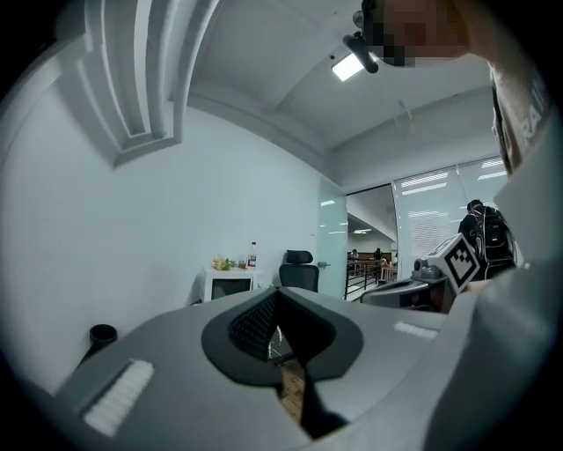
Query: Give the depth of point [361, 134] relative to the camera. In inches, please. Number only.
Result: 93.3
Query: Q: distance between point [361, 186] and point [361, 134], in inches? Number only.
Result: 51.3
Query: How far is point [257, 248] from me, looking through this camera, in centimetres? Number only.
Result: 133.8
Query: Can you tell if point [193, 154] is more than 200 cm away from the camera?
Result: No.
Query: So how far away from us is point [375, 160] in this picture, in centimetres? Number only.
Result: 213.0
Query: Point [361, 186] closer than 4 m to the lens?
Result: Yes.
